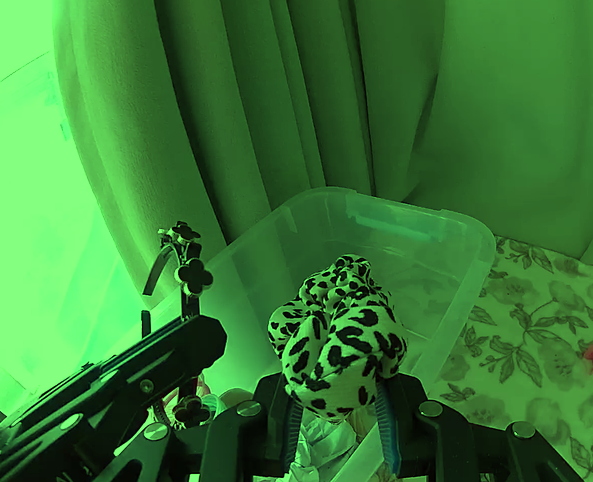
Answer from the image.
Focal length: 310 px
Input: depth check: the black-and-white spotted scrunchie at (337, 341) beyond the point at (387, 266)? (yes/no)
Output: no
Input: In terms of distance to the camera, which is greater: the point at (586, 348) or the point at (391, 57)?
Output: point at (391, 57)
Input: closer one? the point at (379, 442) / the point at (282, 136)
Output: point at (379, 442)
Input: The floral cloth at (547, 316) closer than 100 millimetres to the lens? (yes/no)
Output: no
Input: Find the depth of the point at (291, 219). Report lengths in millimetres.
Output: 320
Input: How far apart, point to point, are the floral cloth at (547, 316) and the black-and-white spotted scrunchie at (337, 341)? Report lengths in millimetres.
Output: 369
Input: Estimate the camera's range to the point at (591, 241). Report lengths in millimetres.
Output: 286
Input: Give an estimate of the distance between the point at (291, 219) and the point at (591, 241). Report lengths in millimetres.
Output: 413
